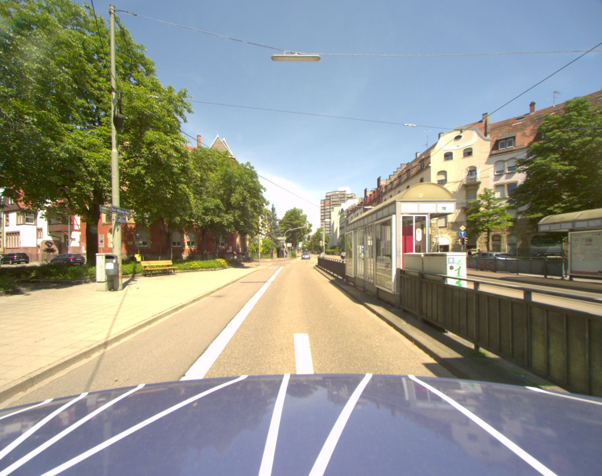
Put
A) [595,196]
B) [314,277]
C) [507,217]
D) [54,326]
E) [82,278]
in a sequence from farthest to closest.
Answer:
[507,217], [595,196], [314,277], [82,278], [54,326]

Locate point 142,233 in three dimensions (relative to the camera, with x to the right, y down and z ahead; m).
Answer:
(-21.05, -0.60, 30.95)

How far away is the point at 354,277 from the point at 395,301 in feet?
12.5

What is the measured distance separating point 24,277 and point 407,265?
1653 cm

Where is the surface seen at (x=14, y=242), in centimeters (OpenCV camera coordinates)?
(-5009, 82, 3945)

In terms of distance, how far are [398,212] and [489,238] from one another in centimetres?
3556

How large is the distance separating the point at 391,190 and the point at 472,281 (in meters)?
46.5

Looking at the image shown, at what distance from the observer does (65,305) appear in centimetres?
641

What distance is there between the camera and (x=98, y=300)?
7205 mm

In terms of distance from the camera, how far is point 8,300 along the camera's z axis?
6.56 m

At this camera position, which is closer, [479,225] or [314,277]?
[314,277]

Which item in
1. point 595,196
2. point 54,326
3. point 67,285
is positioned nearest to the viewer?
point 54,326

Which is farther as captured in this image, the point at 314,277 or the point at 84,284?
the point at 314,277

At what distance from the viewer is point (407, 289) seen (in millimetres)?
5188

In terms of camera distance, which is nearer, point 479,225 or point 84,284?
point 84,284

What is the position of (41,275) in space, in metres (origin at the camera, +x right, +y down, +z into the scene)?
(-11.95, 1.70, 10.35)

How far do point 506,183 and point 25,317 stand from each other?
47280 millimetres

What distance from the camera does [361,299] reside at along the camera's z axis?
774cm

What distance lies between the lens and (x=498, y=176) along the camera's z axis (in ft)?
119

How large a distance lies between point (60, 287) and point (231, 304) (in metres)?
7.73

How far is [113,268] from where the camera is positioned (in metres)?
7.86

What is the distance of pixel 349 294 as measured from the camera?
28.6 ft

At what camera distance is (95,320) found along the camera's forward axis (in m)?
5.26
